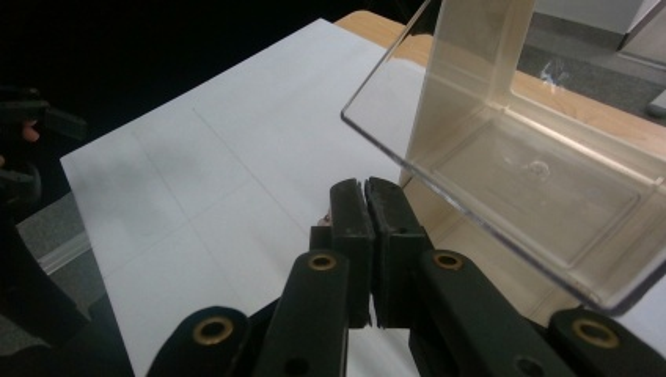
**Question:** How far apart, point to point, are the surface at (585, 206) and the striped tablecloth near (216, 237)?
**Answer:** The camera can't see the striped tablecloth from here.

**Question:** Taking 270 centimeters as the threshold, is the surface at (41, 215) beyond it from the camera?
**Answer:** no

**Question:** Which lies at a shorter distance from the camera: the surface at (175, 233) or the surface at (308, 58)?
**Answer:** Should be the surface at (175, 233).

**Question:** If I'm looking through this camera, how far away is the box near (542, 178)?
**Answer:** Roughly 21.1 centimeters from the viewpoint.

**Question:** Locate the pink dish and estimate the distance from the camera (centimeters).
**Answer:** I can't answer that: there isn't a pink dish in the photo.

